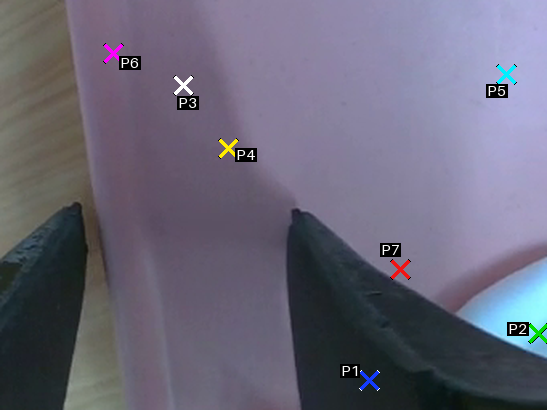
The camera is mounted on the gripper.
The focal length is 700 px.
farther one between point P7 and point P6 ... Point P7.
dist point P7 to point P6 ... 7.9cm.
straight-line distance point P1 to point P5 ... 8.4cm.
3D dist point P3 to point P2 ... 9.5cm.
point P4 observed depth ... 14.7cm.
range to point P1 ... 8.7cm.
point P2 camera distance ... 16.2cm.
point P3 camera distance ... 14.2cm.
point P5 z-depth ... 14.6cm.
